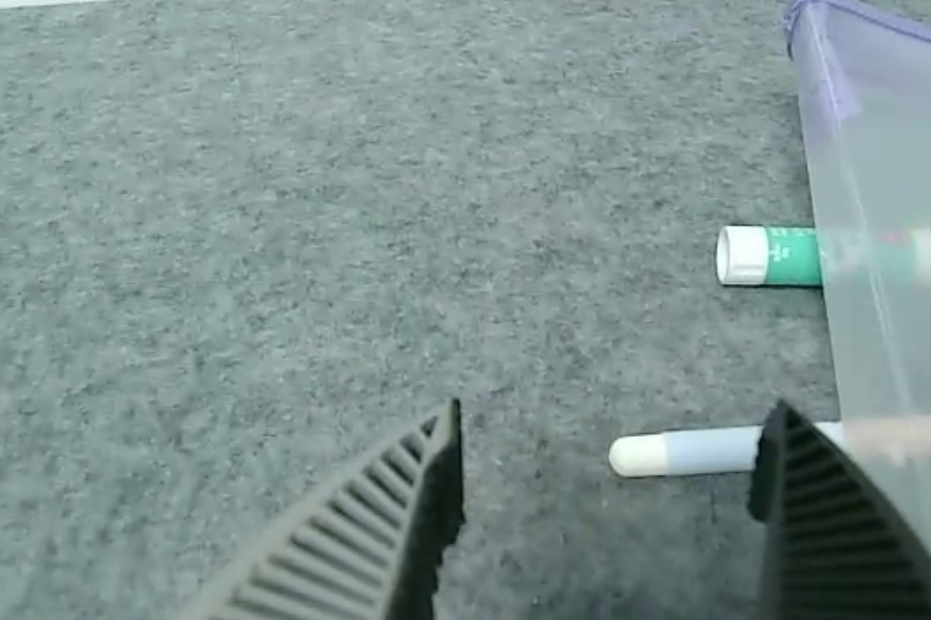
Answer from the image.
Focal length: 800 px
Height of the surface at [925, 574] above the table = 4.6 inches
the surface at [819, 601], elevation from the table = 4.6 inches
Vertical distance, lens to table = 8.0 inches
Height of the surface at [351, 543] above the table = 4.5 inches
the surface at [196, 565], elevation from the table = 0.0 inches
